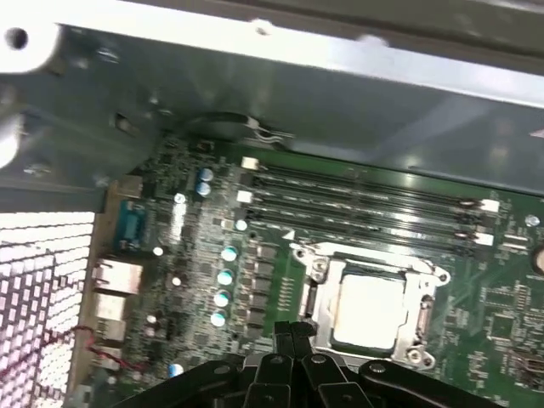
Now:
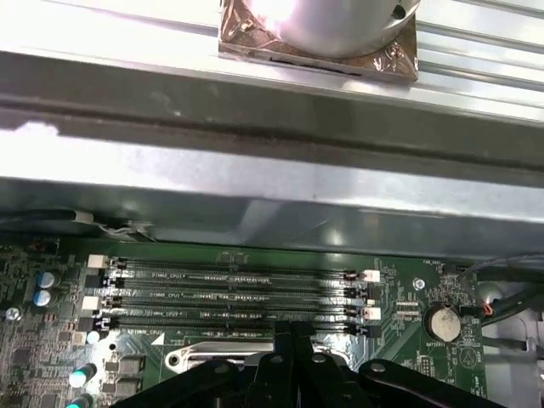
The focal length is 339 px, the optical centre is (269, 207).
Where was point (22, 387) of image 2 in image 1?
[186, 254]
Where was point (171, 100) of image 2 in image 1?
[472, 22]
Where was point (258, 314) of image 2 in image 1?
[375, 226]
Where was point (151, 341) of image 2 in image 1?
[283, 235]
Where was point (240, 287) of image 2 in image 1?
[361, 200]
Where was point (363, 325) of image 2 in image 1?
[470, 249]
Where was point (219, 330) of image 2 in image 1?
[340, 234]
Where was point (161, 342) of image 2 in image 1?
[291, 238]
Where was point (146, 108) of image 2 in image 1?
[450, 27]
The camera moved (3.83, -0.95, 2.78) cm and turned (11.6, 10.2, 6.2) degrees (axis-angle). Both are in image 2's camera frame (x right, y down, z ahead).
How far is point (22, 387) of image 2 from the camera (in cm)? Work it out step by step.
Same point in image 1: (186, 254)
Lens distortion: small
With the camera's turn undone = (186, 254) rotated by (-11.6, -10.2, -6.2) degrees = (122, 346)
Shift in x = 122 - 22 = 100 px
Pixels from centre = 122 - 269 = -147 px
Depth = (focal length × move right - pixels from centre × move ahead) / shift = (339 × 3.83 - (-147) × 2.78) / 100 = (1298.37 - (-408.66)) / 100 = 1707.03 / 100 = 17.1 cm
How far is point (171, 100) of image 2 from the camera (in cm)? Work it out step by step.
Same point in image 1: (472, 22)
Lens distortion: small
With the camera's turn undone = (472, 22) rotated by (-11.6, -10.2, -6.2) degrees = (371, 99)
Shift in x = 371 - 171 = 200 px
Pixels from centre = 371 - 269 = 102 px
Depth = (focal length × move right - pixels from centre × move ahead) / shift = (339 × 3.83 - 102 × 2.78) / 200 = (1298.37 - 283.56) / 200 = 1014.81 / 200 = 5.1 cm
